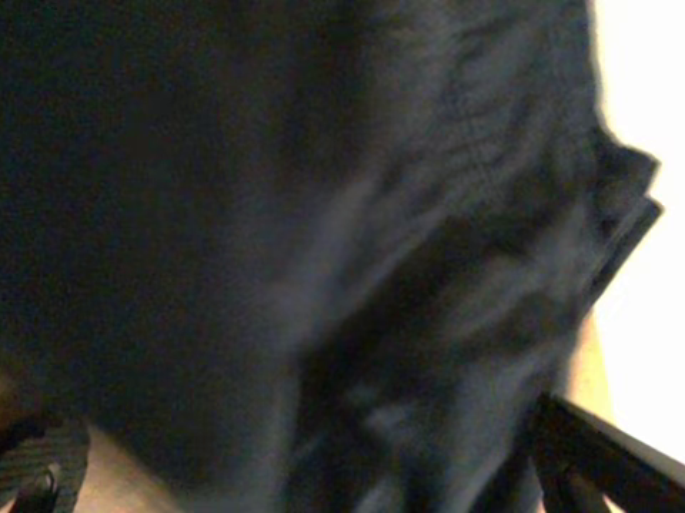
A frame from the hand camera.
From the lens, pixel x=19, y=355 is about 10 centimeters away.
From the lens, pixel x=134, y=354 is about 11 centimeters away.
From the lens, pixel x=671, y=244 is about 28 centimeters away.
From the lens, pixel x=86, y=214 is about 10 centimeters away.
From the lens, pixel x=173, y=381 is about 12 centimeters away.
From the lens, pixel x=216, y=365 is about 13 centimeters away.
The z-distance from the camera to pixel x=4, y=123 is 9 centimeters.
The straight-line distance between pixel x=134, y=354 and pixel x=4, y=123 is 6 centimeters.
